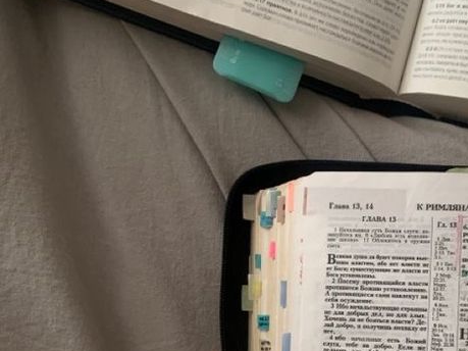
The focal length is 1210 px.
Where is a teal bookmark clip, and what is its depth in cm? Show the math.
Location: (259, 68)
Edge pixels: (216, 51), (298, 84)
Apparent span = √((298 - 216)² + (84 - 51)²) = 88 px
Real span ≈ 4.1 cm
Distance from the camera = focal length × real span / apparent span = 1210 × 4.1 / 88 = 56.4 cm
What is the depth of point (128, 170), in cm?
56.0
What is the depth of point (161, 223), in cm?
56.0
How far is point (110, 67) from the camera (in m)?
0.564
